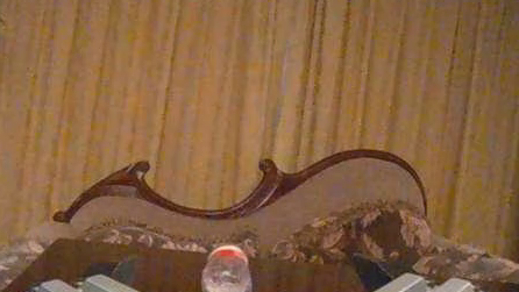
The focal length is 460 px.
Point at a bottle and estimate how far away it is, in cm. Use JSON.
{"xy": [225, 276], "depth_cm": 59.2}
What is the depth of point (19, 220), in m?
2.457
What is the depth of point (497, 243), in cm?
286.9
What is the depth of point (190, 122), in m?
2.555
